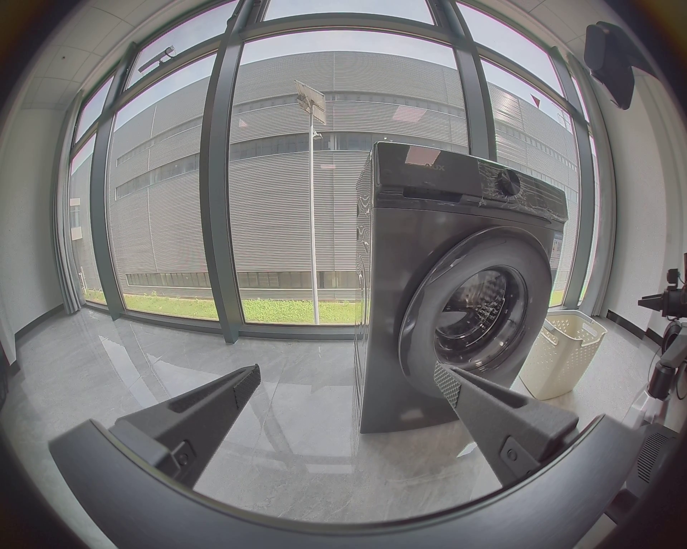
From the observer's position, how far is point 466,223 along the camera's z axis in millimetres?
317

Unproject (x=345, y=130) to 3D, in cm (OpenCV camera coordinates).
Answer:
(1.9, -74.8, 81.9)

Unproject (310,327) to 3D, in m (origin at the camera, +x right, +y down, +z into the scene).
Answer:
(-0.192, 0.331, 1.121)

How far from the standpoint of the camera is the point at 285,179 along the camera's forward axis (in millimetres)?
896

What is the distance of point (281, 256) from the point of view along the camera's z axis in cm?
101.3

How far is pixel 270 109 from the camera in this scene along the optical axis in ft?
2.54

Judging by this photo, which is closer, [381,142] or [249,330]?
[381,142]

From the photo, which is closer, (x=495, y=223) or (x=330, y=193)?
(x=495, y=223)

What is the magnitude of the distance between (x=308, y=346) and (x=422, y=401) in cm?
70.3

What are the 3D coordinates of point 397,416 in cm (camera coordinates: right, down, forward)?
(17.6, 44.7, 48.3)

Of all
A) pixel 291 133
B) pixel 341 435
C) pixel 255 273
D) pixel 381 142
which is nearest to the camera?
pixel 381 142

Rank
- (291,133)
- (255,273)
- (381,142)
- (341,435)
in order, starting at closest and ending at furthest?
(381,142) → (341,435) → (291,133) → (255,273)

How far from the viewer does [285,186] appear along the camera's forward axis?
906 millimetres

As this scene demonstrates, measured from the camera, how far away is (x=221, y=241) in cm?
89.8

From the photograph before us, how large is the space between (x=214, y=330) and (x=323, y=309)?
30.13 inches

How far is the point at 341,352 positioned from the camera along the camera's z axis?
3.184 ft

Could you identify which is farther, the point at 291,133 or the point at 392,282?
the point at 291,133

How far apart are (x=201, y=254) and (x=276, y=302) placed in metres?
0.56

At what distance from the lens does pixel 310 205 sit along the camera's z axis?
933 millimetres

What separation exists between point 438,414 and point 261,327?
1056mm

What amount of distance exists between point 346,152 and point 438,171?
0.73 meters

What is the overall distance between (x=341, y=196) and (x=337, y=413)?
989 millimetres

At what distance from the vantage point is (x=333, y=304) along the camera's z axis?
1091 millimetres
